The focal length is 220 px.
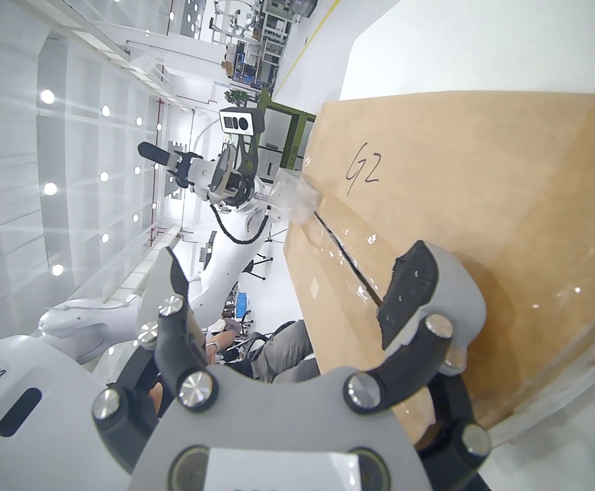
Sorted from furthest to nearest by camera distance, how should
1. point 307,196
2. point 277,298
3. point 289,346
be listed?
point 277,298
point 289,346
point 307,196

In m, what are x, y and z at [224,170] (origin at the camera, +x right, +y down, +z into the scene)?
(-0.074, -0.082, 0.268)

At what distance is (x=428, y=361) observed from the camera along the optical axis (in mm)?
58

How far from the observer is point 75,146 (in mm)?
4083

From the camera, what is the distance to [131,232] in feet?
19.655

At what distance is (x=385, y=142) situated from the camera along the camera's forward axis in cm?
15.3

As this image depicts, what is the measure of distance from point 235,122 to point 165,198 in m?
6.993

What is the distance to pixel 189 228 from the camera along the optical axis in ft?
20.574

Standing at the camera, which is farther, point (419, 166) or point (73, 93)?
point (73, 93)

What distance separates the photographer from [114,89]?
4761mm

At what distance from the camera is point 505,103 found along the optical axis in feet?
0.256

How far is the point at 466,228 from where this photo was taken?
3.62 inches

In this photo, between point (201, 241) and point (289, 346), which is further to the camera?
point (201, 241)

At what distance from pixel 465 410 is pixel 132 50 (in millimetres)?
7514

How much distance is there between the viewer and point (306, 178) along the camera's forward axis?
30.8 cm

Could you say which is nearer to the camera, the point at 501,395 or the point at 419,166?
the point at 501,395

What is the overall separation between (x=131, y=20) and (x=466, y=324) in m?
7.233

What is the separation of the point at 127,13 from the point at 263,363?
696.4 cm

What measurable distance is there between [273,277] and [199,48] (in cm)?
600.0

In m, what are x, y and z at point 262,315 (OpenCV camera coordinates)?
(-0.365, 1.188, 3.445)

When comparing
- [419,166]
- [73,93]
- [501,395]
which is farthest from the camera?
[73,93]

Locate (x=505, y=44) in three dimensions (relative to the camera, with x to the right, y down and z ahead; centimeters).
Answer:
(23.7, -20.9, 20.2)

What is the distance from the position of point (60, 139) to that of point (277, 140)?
449.3 centimetres
